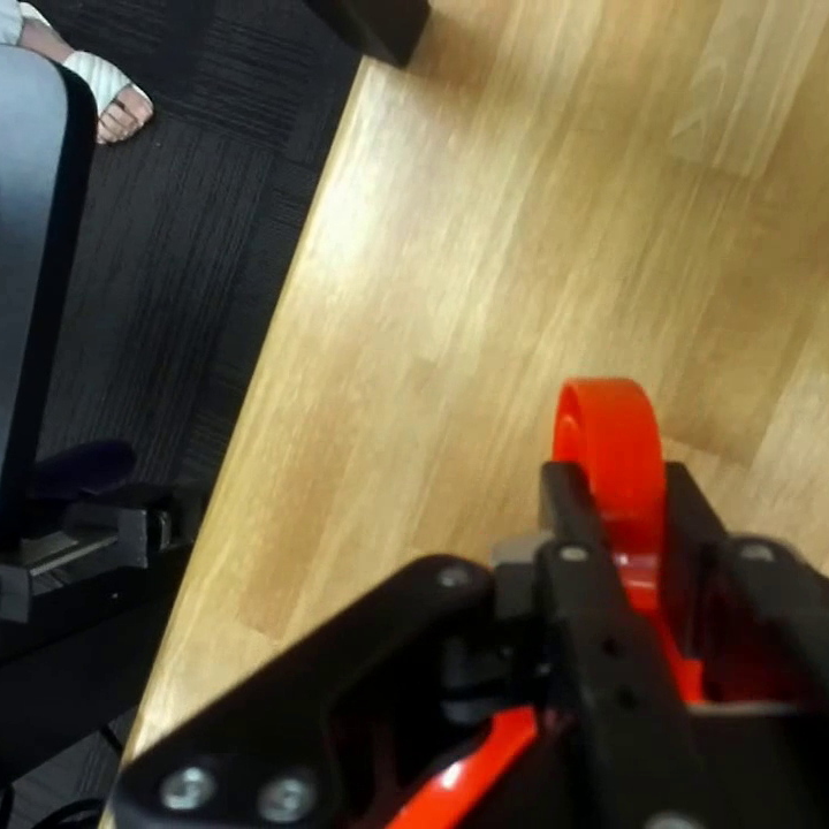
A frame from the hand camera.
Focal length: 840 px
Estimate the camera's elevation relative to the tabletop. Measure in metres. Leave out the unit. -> 0.236
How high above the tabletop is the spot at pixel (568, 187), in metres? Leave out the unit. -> 0.000
